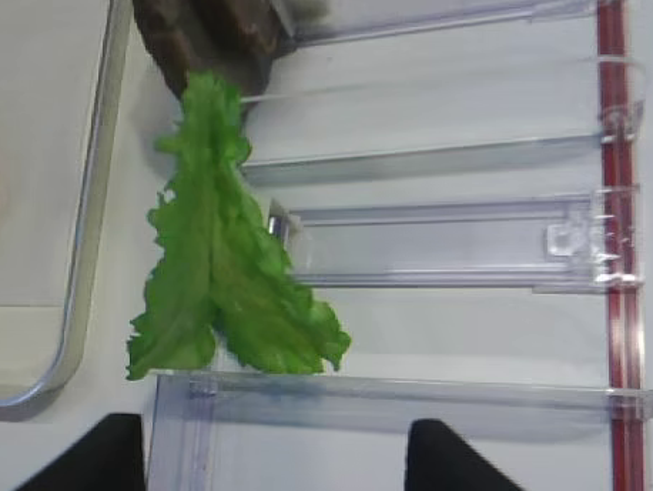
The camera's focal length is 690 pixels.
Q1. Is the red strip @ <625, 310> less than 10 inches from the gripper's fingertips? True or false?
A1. True

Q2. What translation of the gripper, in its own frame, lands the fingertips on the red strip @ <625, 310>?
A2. Right by 4.9 inches, down by 1.0 inches, forward by 5.1 inches

